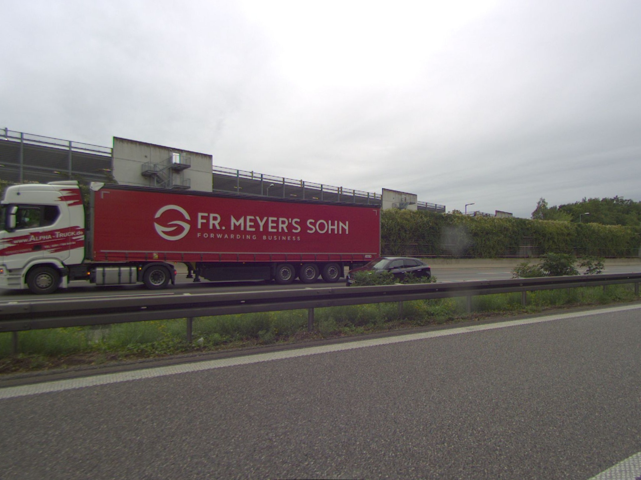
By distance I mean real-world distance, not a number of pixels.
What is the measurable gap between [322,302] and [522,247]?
141 ft

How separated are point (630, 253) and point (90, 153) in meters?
72.6

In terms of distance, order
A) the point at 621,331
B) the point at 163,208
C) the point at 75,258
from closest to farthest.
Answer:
the point at 621,331 < the point at 75,258 < the point at 163,208

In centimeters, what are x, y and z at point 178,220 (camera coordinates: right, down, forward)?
(-589, -78, 1630)

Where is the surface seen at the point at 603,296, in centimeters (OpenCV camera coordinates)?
(766, 146, 1066)

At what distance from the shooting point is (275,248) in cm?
1846

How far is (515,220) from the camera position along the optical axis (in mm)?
42537

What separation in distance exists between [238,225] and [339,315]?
1115 cm

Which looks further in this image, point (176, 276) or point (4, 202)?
point (4, 202)

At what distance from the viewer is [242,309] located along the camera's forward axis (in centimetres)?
575

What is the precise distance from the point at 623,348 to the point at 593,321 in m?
2.22

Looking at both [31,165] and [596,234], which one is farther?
[31,165]

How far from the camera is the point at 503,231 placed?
135 feet

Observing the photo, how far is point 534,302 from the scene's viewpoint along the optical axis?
976 centimetres

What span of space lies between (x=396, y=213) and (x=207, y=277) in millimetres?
10894

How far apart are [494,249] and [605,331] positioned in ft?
117

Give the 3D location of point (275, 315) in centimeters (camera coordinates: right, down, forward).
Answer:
(-74, 118, 639)

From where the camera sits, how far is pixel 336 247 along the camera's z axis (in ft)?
66.1

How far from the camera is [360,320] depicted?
24.5 ft

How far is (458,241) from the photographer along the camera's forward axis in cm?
3806

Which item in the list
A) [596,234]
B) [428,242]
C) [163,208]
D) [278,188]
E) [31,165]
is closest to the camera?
[163,208]

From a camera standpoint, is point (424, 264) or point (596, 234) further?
point (596, 234)

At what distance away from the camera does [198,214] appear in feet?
54.9
